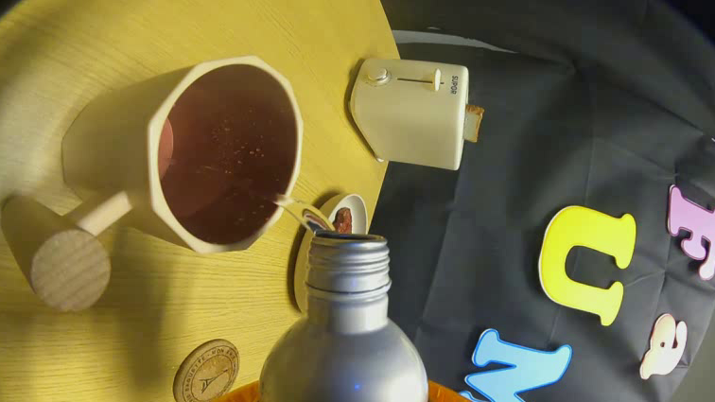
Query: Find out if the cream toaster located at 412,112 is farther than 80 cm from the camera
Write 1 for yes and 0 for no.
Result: 0
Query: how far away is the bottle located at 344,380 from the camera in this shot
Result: Approximately 7.7 cm
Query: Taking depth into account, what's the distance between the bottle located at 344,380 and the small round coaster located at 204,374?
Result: Approximately 23.3 cm
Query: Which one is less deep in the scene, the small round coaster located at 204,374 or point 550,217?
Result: The small round coaster located at 204,374
